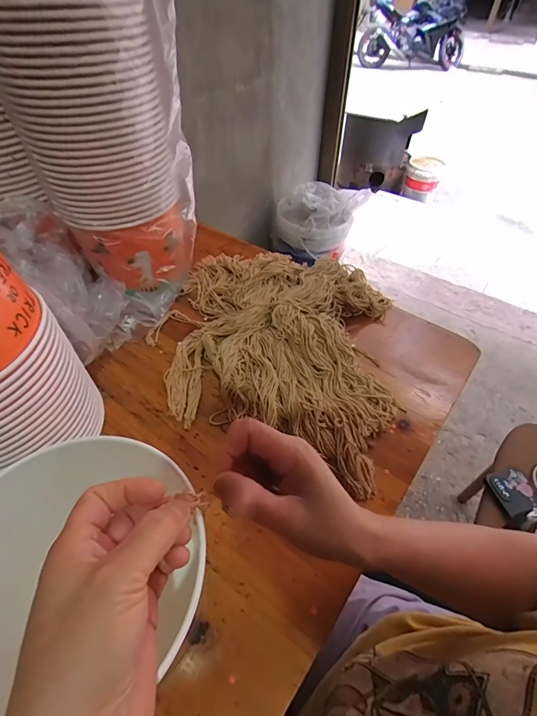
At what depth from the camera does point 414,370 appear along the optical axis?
0.469 metres

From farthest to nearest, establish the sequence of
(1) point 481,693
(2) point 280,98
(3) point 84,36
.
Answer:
(2) point 280,98
(3) point 84,36
(1) point 481,693

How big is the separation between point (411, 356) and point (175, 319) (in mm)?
347

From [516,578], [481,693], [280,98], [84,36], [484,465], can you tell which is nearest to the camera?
[481,693]

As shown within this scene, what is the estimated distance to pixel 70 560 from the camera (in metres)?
0.165

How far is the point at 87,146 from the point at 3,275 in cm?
20.9

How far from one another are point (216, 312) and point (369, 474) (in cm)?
31.7

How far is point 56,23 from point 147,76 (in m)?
0.091

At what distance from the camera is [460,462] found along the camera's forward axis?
1.108 meters

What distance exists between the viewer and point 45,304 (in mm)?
337

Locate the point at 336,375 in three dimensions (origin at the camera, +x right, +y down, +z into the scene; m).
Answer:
(0.082, 0.021, 0.429)

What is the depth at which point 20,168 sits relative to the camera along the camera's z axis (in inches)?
17.75

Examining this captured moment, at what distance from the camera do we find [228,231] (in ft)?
4.389

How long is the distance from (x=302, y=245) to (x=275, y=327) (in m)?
1.015

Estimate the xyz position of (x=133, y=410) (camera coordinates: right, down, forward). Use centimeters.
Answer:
(-16.5, 6.4, 43.1)

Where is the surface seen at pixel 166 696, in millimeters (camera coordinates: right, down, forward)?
(-77, 256, 266)

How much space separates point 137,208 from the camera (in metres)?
0.451

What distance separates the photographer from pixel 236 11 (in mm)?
975

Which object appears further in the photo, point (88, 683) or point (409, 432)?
point (409, 432)

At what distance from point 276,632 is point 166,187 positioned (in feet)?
1.633

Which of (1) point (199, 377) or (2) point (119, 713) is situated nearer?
(2) point (119, 713)

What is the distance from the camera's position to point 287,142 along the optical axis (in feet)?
4.536

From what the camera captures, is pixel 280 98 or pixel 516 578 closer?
pixel 516 578
